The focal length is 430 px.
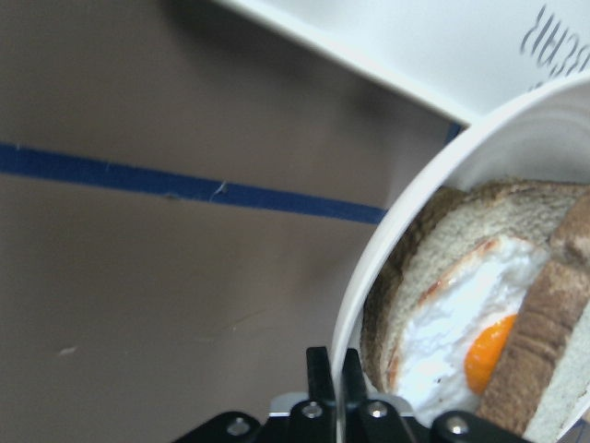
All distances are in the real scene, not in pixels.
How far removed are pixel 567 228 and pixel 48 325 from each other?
8.35 inches

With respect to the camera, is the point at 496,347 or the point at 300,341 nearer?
the point at 496,347

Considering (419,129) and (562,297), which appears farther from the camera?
(419,129)

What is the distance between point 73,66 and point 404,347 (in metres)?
0.162

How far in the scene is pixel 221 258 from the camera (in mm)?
203

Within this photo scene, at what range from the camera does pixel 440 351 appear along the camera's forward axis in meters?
0.179

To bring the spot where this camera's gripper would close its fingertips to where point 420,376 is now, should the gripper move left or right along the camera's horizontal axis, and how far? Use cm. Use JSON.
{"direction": "right", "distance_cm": 3.9}

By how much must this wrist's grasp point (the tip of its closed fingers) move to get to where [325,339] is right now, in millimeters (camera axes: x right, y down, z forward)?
(4, 11, 94)

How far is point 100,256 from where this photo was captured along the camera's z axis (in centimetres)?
17.4

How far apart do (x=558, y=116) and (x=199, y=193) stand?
0.504 ft

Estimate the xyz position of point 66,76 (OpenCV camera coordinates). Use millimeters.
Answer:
(-80, -51, 148)

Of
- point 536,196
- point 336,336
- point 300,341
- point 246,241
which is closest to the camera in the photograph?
point 336,336

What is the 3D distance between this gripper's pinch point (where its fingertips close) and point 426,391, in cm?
4.9

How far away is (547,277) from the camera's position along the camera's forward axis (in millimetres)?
174

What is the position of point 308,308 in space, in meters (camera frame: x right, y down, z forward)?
(0.006, 0.048, 0.241)

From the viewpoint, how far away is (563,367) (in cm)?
17.2

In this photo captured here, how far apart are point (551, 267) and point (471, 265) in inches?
1.33

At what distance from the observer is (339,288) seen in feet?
0.817

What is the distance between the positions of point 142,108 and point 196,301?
9.1 cm

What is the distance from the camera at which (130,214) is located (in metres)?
0.175

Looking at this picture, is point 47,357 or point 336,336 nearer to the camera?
point 336,336

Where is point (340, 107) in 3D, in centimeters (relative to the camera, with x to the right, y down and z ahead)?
(2.1, -5.7, 21.2)

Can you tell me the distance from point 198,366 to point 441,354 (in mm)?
117

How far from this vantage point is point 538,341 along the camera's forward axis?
0.562 feet

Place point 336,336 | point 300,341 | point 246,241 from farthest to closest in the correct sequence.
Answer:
1. point 300,341
2. point 246,241
3. point 336,336

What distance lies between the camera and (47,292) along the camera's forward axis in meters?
0.167

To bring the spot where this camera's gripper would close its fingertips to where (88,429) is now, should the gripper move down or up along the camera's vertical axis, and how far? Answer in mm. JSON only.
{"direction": "down", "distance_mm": 37}
